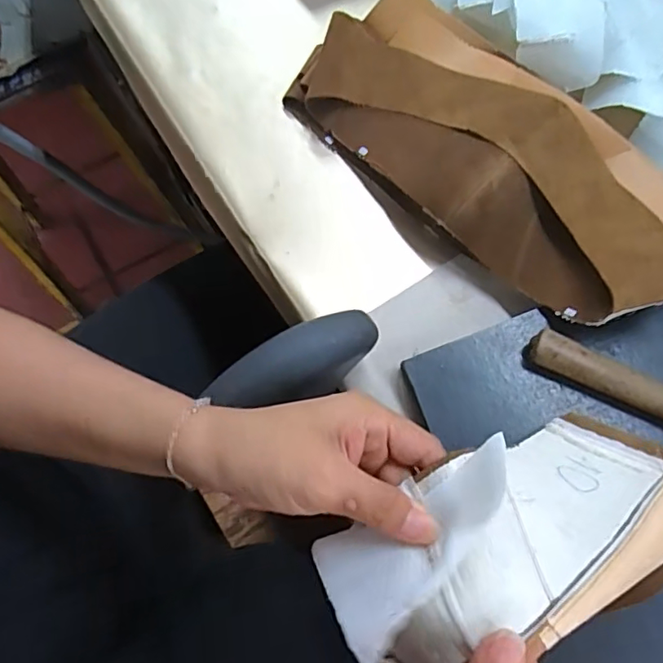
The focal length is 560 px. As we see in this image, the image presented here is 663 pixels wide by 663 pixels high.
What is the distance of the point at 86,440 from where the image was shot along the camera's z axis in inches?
12.04

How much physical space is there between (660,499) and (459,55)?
0.364 m

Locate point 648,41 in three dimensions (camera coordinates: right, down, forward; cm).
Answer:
(25.4, -23.2, 41.2)

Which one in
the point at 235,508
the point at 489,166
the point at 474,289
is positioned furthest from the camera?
the point at 235,508

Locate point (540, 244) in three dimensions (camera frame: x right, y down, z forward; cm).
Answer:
(15.6, -6.5, 40.3)

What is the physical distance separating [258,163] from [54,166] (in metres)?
0.531

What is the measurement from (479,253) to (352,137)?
0.148 meters

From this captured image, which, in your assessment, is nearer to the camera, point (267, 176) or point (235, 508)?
point (267, 176)

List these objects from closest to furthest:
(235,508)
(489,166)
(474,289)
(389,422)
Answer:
(389,422), (489,166), (474,289), (235,508)

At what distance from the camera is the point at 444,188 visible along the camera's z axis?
0.390 meters

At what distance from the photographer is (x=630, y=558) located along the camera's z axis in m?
0.266

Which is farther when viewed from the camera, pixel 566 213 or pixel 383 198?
pixel 383 198

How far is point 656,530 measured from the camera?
0.910ft

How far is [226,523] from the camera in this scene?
587 millimetres

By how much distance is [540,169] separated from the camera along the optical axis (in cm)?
38.0

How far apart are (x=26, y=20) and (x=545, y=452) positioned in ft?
2.414

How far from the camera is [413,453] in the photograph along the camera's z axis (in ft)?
0.899

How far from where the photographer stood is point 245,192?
1.487ft

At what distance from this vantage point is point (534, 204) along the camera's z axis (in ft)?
1.277

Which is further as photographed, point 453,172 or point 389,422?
point 453,172

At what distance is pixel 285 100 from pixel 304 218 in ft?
0.369

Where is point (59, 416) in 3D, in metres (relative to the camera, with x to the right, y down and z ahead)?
(-0.138, 0.042, 0.304)

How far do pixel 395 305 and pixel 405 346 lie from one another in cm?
3.5
